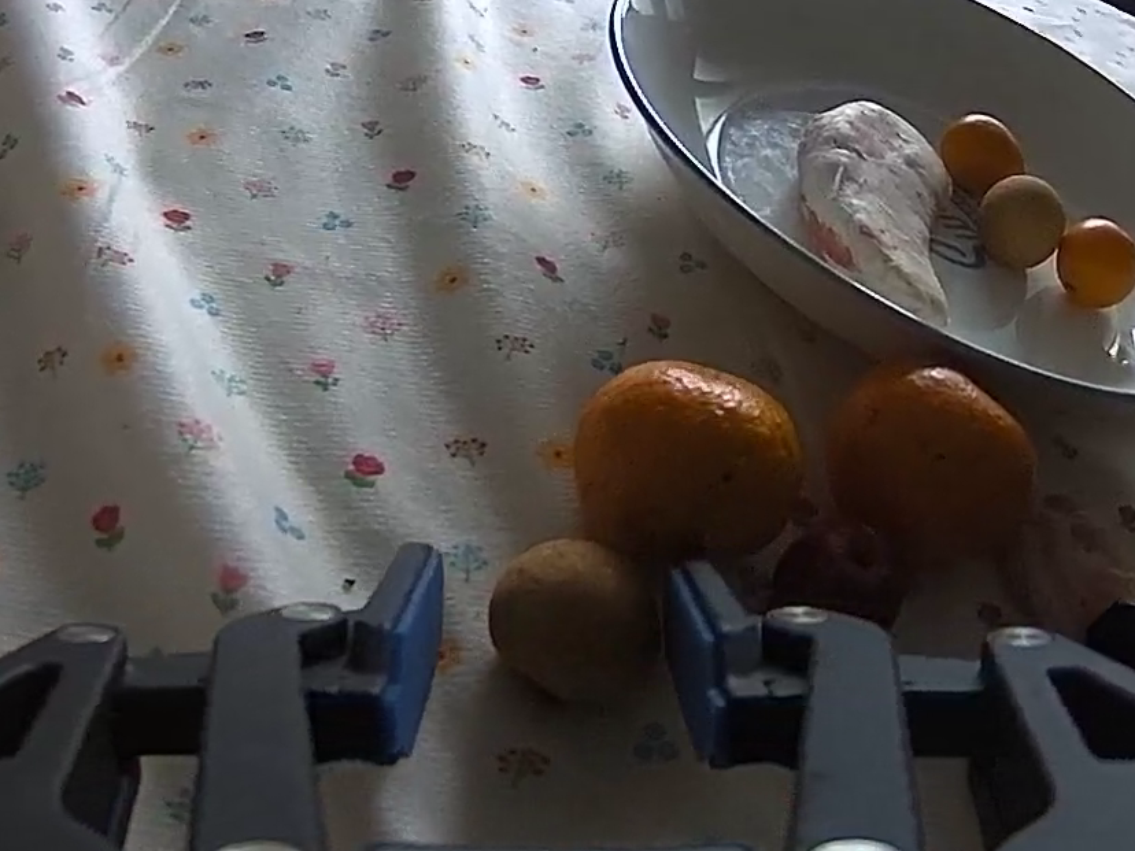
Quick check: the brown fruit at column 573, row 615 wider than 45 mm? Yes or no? no
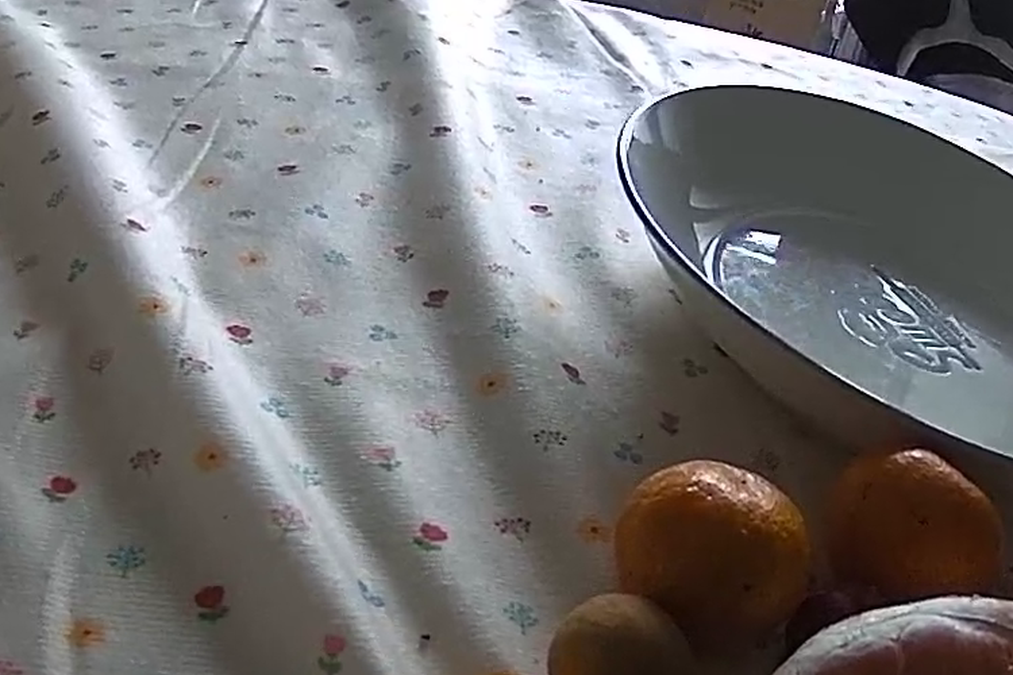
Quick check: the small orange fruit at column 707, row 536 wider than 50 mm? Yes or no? no
